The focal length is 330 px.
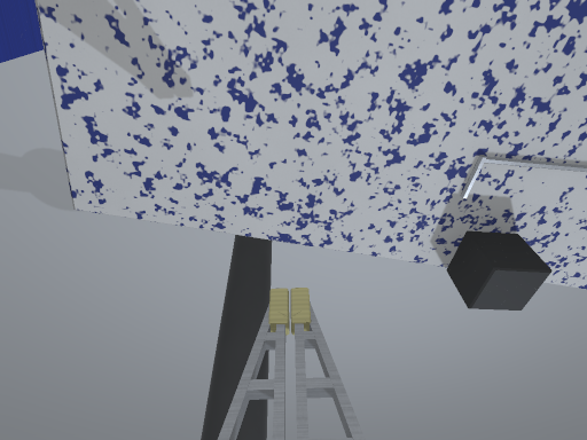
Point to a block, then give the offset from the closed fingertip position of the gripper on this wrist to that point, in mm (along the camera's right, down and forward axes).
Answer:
(497, 270), offset (109, -2, 45)

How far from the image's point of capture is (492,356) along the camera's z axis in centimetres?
140.0

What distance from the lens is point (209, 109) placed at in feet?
0.502

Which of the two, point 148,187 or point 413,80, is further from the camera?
point 148,187

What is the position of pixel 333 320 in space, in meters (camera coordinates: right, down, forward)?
(0.145, 0.367, 1.215)

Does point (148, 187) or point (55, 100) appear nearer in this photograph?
point (55, 100)

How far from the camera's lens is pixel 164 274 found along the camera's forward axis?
3.438ft

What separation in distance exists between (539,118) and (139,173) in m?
0.201

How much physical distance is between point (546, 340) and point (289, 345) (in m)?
1.040

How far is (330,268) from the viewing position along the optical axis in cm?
105.9

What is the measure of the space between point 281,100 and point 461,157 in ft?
0.319

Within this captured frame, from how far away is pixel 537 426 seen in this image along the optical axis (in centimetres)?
184.1

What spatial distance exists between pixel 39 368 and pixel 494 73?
5.748 ft

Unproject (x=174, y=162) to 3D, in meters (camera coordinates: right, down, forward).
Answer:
(-0.060, -0.029, 0.168)

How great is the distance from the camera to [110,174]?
0.171m

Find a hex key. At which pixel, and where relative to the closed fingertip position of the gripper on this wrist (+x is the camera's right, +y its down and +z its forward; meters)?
[515, 163], offset (0.116, -0.059, 0.041)

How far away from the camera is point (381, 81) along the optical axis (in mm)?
148

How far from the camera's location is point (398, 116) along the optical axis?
158mm

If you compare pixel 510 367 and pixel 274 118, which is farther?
pixel 510 367
